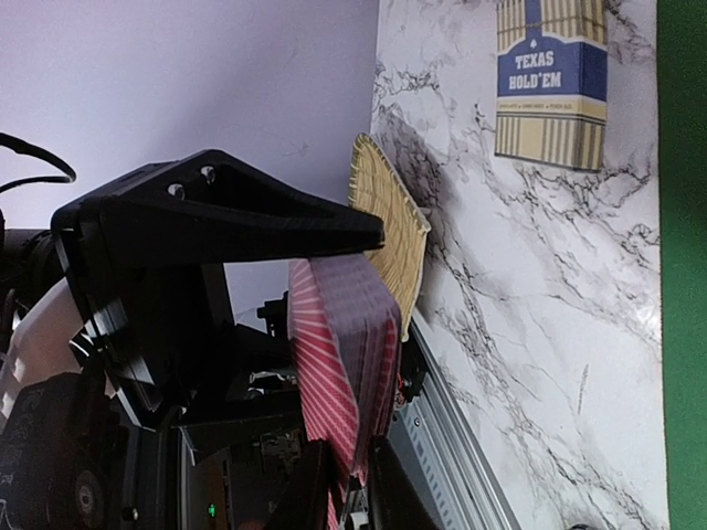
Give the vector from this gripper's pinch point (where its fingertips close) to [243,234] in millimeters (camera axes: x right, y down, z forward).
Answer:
(-28, -59, 7)

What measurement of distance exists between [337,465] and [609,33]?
198 mm

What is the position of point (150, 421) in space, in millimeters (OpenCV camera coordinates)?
(-82, 68, 138)

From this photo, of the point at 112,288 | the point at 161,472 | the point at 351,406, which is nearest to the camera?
the point at 351,406

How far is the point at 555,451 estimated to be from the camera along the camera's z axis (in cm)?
17.8

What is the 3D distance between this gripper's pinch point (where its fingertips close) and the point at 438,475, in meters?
0.306

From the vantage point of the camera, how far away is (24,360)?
0.267 feet

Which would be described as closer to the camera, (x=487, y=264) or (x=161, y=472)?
(x=487, y=264)

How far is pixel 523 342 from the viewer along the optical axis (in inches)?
8.43

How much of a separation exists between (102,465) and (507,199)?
23.8cm

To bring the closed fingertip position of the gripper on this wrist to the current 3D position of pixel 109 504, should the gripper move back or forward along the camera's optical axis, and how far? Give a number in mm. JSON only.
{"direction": "back", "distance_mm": 18}

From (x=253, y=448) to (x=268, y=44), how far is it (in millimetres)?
3498

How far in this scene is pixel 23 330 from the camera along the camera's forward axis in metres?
0.085

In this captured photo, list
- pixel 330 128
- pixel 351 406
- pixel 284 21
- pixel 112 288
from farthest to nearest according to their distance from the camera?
1. pixel 330 128
2. pixel 284 21
3. pixel 112 288
4. pixel 351 406

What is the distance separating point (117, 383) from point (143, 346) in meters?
0.031

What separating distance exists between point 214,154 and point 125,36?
0.426 meters

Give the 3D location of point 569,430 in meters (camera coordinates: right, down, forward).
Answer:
(0.123, 0.092, 0.169)

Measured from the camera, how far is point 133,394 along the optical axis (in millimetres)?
131

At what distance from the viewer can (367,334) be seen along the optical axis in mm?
80

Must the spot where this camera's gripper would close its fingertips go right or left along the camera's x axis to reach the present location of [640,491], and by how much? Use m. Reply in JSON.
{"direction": "right", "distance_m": 0.134}

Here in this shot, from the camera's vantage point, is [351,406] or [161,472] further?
[161,472]

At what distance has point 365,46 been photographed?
46.1cm

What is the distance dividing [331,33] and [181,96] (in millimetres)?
218

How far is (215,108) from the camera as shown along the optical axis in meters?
0.472

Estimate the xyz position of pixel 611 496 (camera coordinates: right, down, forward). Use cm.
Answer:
(13.2, 11.6, 13.1)

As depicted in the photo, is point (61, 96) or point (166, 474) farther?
point (166, 474)

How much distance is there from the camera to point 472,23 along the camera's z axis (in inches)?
8.84
